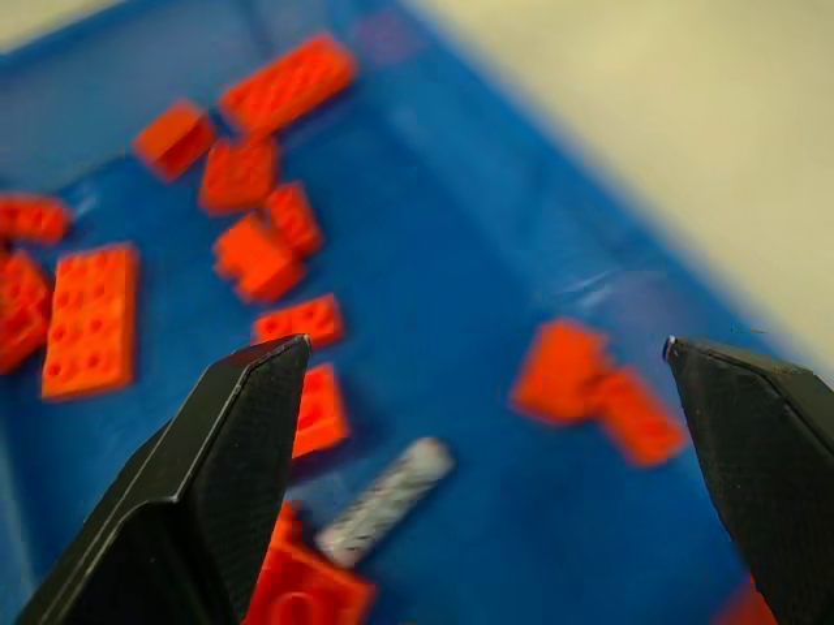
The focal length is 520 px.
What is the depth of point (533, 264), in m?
0.19
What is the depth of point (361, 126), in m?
0.23
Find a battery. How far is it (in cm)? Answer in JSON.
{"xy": [385, 498], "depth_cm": 15.7}
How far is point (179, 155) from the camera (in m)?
0.24
